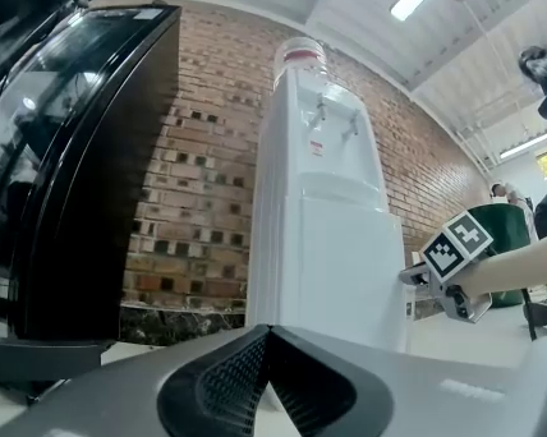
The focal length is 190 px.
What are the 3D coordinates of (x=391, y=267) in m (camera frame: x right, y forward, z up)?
(0.269, 0.391, -0.107)

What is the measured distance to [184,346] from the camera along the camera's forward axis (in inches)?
2.81

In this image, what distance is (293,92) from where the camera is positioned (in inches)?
18.48

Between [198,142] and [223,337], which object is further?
[198,142]

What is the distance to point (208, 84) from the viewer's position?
85.9 centimetres

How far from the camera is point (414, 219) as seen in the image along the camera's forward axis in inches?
47.26

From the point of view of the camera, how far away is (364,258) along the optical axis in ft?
1.226

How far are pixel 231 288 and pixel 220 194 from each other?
0.351 m

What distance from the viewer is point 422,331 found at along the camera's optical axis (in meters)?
0.838

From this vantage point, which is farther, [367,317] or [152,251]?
[152,251]

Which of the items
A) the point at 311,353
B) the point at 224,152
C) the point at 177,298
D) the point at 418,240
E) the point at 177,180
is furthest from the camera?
the point at 418,240

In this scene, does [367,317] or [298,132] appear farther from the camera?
[298,132]

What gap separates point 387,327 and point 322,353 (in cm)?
39.5

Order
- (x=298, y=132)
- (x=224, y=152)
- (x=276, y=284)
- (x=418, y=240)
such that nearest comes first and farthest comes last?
1. (x=276, y=284)
2. (x=298, y=132)
3. (x=224, y=152)
4. (x=418, y=240)

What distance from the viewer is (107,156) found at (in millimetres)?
335

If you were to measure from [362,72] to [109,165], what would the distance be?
7.331 feet

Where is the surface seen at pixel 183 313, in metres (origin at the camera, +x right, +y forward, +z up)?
(-0.294, 0.545, -0.307)

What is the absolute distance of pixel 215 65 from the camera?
918 millimetres

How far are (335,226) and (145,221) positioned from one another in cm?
60.4

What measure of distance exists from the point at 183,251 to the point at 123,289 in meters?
0.241

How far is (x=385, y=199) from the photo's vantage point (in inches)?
18.07

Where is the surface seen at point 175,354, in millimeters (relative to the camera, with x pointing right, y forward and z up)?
(-41, 64, -57)

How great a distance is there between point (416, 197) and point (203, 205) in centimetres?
147.4
